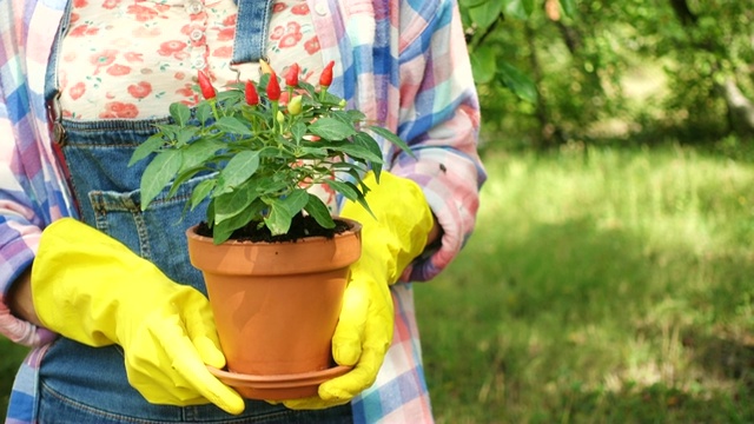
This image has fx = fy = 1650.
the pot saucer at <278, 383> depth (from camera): 142 centimeters
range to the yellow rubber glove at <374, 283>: 150 centimeters
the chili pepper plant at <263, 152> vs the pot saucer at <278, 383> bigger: The chili pepper plant
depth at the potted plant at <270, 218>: 138 centimeters
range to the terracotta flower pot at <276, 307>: 142 centimeters
